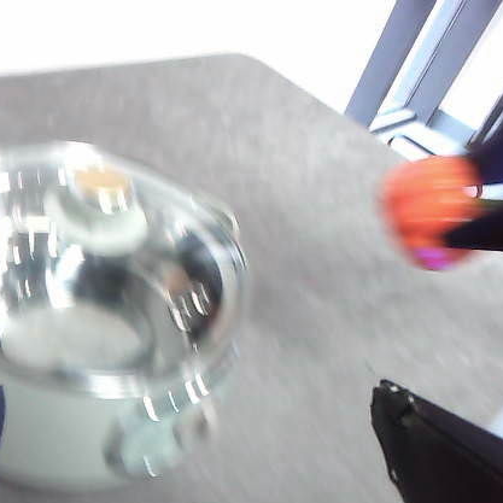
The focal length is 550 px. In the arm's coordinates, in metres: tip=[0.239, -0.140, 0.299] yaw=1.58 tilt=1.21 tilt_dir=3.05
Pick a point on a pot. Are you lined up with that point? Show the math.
Pot: at (62, 351)
Spot straight below the gripper: below the picture
Gap right in the picture ≈ -0.050 m
Gap up in the picture ≈ 0.245 m
Picture right, in the arm's axes = (cos(yaw), sin(yaw)) = (cos(1.58), sin(1.58)) = (-0.009, 1.000)
Picture up, in the arm's axes = (-sin(yaw), cos(yaw)) = (-1.000, -0.009)
Move = gap right × picture right + gap up × picture up = -0.050 × (-0.009, 1.000) + 0.245 × (-1.000, -0.009) = (-0.245, -0.052) m
New position = tip + move = (0.239, -0.140) + (-0.245, -0.052) = (-0.006, -0.192) m
Distance to move = √((-0.245)² + (-0.052)²) = 0.250 m
Lined up (within 0.02 m)? 0.250 ≥ 0.02, so no
